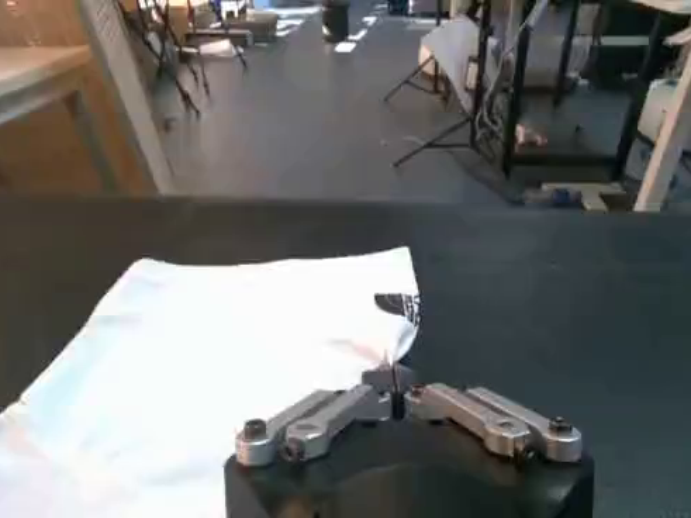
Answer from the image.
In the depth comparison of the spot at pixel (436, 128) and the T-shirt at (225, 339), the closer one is the T-shirt at (225, 339).
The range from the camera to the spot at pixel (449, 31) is 287 centimetres.
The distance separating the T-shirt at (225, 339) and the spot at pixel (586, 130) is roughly 281 centimetres.
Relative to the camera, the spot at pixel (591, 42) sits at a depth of 326 centimetres.
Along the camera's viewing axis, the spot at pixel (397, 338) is 24 centimetres out.
